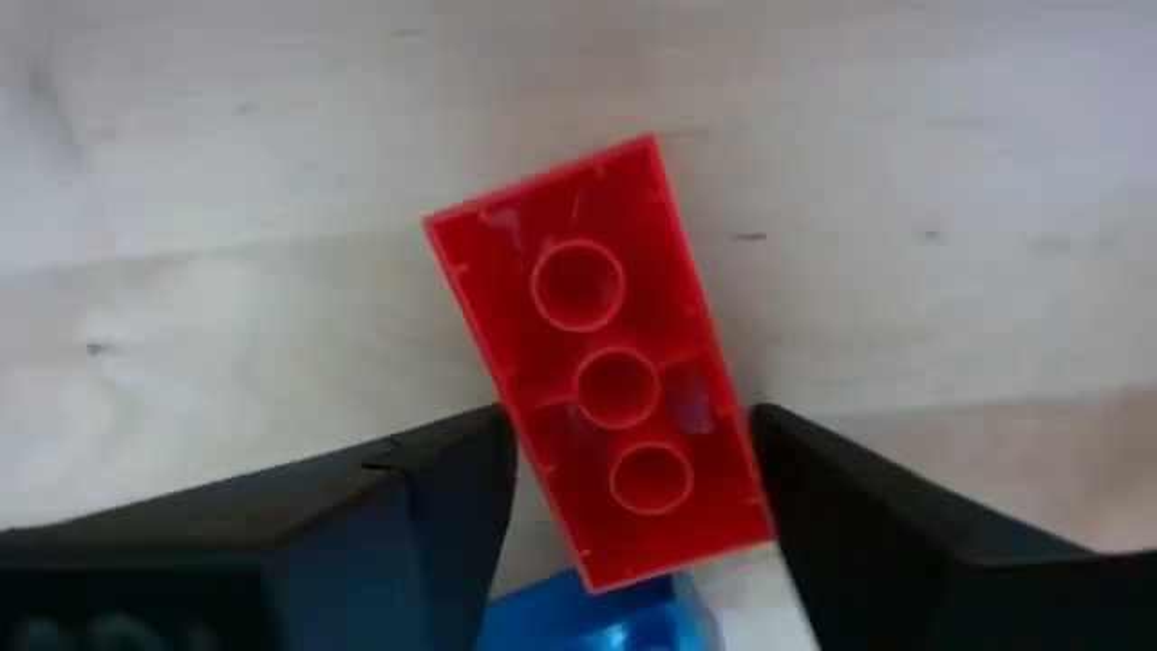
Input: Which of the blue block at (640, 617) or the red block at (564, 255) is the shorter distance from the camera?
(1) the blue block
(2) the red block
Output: (2) the red block
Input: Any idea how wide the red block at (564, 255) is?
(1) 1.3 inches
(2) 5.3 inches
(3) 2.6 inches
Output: (1) 1.3 inches
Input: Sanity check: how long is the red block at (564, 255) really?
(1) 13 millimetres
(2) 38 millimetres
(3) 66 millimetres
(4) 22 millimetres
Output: (3) 66 millimetres
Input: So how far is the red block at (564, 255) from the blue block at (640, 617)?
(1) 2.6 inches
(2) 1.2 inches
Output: (1) 2.6 inches
